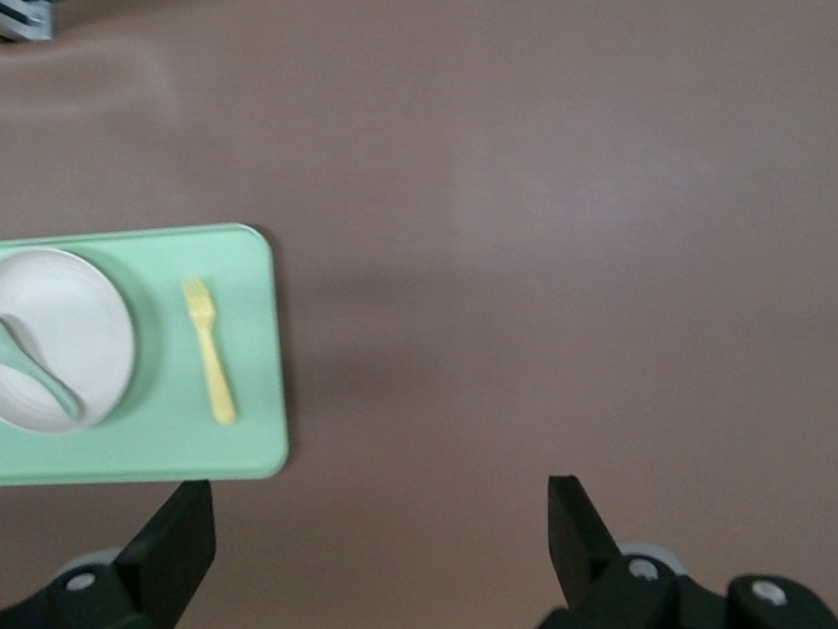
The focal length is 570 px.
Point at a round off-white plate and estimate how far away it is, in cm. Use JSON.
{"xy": [84, 320], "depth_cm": 60.4}
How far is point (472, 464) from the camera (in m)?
0.58
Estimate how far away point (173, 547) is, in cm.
12.4
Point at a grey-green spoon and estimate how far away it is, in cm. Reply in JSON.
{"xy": [25, 364], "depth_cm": 60.1}
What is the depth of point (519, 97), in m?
0.55
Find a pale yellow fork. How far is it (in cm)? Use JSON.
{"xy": [209, 349], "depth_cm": 59.5}
